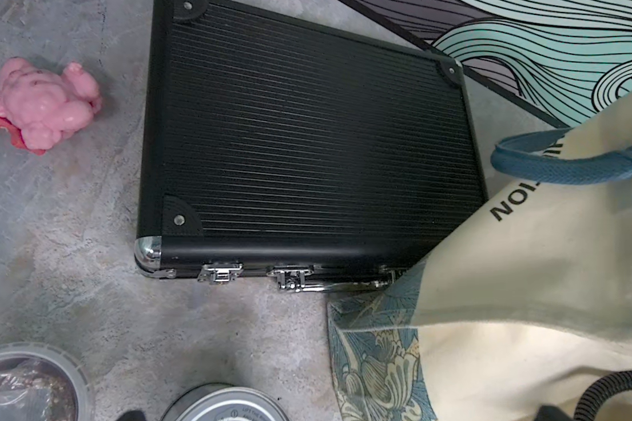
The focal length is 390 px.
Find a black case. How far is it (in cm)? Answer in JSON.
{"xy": [310, 162], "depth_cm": 29.2}
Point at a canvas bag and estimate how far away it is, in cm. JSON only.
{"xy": [555, 260], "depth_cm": 19.0}
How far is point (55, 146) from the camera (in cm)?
27.8
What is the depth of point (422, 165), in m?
0.338
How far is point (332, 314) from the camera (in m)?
0.314
